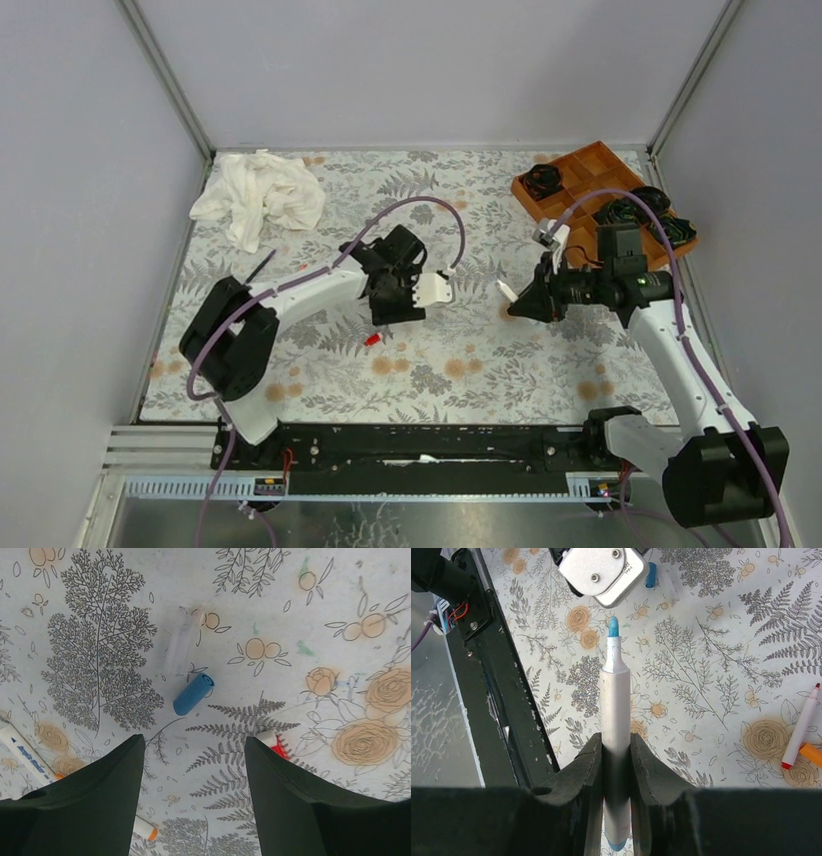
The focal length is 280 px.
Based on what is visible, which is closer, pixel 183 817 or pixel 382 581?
pixel 382 581

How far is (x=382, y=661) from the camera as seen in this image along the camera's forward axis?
0.152 metres

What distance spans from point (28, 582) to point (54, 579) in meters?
0.018

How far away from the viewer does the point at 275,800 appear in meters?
0.089

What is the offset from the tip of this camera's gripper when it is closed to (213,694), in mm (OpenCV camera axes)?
(10, -25, 32)

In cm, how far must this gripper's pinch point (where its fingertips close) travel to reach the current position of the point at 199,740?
5.5

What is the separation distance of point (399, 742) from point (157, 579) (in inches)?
7.03

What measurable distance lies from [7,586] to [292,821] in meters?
0.197

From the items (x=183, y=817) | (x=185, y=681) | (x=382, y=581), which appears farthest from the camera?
(x=183, y=817)

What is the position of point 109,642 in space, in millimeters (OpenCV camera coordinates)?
(-61, -38, 173)

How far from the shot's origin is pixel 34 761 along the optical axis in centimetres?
24.0

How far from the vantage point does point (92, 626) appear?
169 millimetres

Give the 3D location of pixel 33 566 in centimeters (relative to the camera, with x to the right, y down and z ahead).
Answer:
(-9.8, -7.7, 15.4)

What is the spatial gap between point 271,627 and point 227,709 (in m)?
0.060

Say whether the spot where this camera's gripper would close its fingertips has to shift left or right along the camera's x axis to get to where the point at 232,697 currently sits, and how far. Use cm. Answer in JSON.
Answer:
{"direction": "right", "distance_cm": 2.3}

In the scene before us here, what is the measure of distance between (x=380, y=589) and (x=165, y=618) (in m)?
0.110

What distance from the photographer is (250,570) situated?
0.139m

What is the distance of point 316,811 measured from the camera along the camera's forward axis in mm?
59

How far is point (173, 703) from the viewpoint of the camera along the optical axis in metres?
0.186

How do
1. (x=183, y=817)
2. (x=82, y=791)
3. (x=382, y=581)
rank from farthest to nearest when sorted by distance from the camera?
(x=183, y=817), (x=382, y=581), (x=82, y=791)

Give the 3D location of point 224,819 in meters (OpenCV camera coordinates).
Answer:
(0.017, 0.107, 0.250)

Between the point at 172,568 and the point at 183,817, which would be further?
the point at 183,817

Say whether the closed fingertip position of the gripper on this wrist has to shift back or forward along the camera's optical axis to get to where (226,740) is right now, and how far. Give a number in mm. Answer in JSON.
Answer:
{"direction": "forward", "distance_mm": 51}

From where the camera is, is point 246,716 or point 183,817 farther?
point 183,817

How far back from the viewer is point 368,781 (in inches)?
7.83

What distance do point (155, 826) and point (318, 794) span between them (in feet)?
0.788

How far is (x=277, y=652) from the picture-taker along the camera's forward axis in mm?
159
